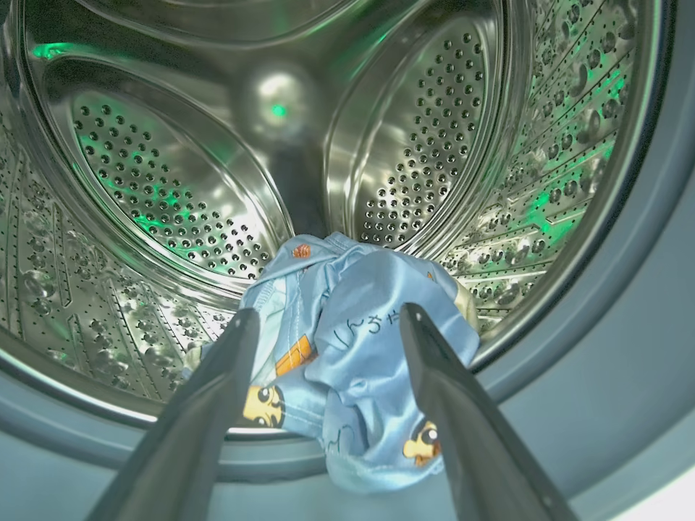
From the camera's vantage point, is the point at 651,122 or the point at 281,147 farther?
the point at 281,147

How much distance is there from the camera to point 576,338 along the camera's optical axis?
0.529 feet

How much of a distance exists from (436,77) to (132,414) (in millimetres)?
402

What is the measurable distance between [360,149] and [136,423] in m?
0.338

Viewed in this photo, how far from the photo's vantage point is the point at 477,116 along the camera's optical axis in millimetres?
409

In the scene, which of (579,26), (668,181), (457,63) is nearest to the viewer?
(668,181)

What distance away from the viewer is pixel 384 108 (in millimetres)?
393

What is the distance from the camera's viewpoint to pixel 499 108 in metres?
0.404

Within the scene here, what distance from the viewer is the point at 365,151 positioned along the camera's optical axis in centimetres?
41.5

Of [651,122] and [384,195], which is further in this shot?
[384,195]

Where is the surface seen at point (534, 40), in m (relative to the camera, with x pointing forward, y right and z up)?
(0.342, 0.184, 0.217)

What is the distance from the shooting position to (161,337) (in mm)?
358

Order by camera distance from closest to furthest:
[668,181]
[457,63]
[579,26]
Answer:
[668,181], [579,26], [457,63]

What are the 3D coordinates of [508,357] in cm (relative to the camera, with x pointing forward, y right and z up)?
(18.9, 8.4, -5.1)

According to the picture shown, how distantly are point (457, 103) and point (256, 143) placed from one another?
0.762 feet

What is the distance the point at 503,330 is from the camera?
7.87 inches

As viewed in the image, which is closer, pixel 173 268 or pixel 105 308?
pixel 105 308

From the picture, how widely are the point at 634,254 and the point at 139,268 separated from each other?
450 mm

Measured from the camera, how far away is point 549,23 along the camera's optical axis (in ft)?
1.048

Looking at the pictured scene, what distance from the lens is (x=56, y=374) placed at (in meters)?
0.179

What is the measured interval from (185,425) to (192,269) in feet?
1.392

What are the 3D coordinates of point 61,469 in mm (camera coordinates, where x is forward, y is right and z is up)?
(148, -125, -92)

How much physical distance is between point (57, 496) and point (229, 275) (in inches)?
13.60
